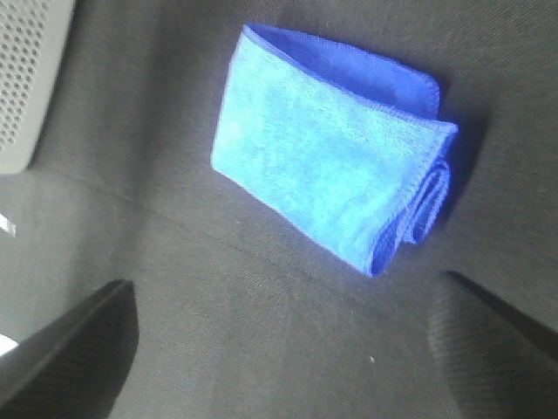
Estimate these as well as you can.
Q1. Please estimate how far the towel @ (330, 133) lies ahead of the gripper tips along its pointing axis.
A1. Around 7.1 in.

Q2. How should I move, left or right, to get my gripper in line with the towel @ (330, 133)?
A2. Right.

